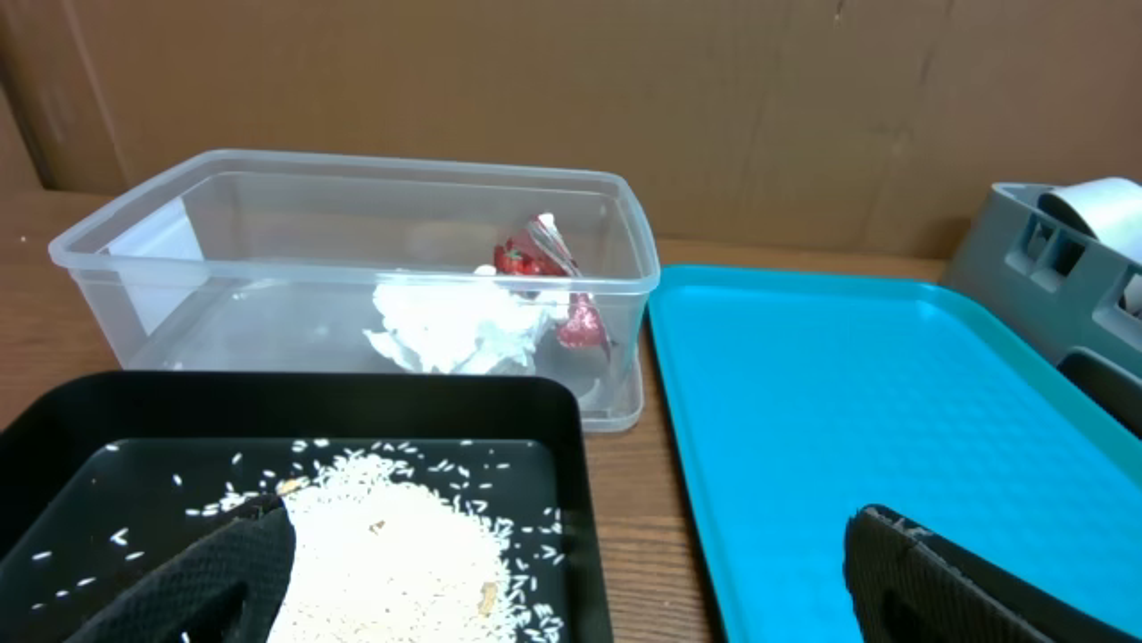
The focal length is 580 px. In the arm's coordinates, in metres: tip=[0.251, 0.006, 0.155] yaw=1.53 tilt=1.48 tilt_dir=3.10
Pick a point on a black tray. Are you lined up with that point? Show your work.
Black tray: at (181, 418)
Spot straight below the gripper: below the picture
Offset right in the picture ≈ -0.201 m
Offset up in the picture ≈ 0.176 m
Picture right, in the arm's axes = (cos(yaw), sin(yaw)) = (cos(1.53), sin(1.53)) = (0.041, 0.999)
Picture up, in the arm's axes = (-sin(yaw), cos(yaw)) = (-0.999, 0.041)
Move = offset right × picture right + offset up × picture up = -0.201 × (0.041, 0.999) + 0.176 × (-0.999, 0.041) = (-0.184, -0.194) m
New position = tip + move = (0.251, 0.006) + (-0.184, -0.194) = (0.067, -0.188) m
Distance to move = √((-0.184)² + (-0.194)²) = 0.267 m
Lined up (within 0.02 m)? 0.267 ≥ 0.02, so no
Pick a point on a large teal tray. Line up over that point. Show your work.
Large teal tray: at (859, 393)
Spot straight below the gripper: below the picture
Offset right in the picture ≈ 0.218 m
Offset up in the picture ≈ 0.260 m
Picture right, in the arm's axes = (cos(yaw), sin(yaw)) = (cos(1.53), sin(1.53)) = (0.041, 0.999)
Picture up, in the arm's axes = (-sin(yaw), cos(yaw)) = (-0.999, 0.041)
Move = offset right × picture right + offset up × picture up = 0.218 × (0.041, 0.999) + 0.260 × (-0.999, 0.041) = (-0.251, 0.228) m
New position = tip + move = (0.251, 0.006) + (-0.251, 0.228) = (0.000, 0.234) m
Distance to move = √((-0.251)² + 0.228²) = 0.339 m
Lined up before moving (within 0.02 m)? 0.339 ≥ 0.02, so no
